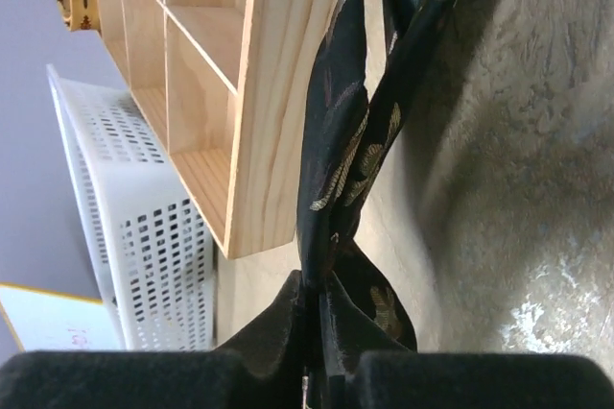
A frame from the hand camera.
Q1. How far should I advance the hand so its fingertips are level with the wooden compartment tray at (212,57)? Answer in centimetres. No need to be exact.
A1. roughly 12 centimetres

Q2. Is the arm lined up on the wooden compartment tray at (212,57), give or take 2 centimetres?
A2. nope

